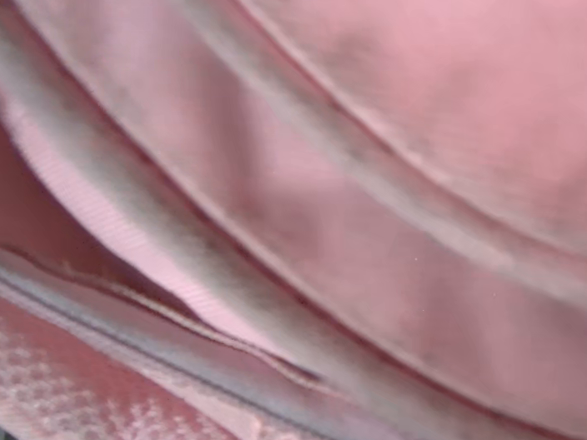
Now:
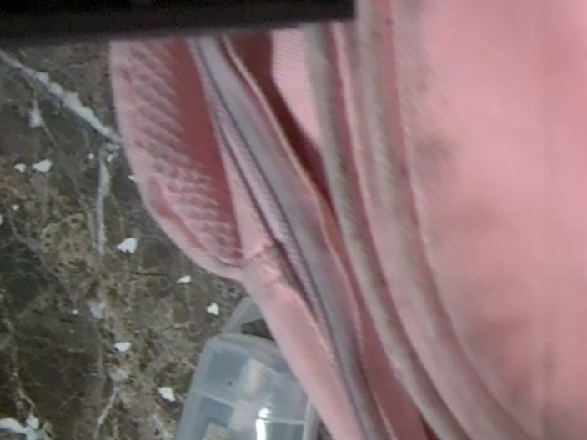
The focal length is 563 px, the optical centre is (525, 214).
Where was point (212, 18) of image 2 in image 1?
moved
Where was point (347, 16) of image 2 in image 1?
moved
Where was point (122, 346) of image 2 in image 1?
out of view
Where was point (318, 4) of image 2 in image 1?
moved
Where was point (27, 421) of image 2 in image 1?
out of view
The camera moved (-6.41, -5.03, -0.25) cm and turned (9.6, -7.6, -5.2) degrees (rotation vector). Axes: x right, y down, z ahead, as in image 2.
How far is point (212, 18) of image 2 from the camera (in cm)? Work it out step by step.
Match in image 1: it moved, so can't triangulate
Depth by eye ≈ 7.7 cm
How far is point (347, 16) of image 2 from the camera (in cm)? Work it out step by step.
Match in image 1: it moved, so can't triangulate
Depth by eye ≈ 8.6 cm
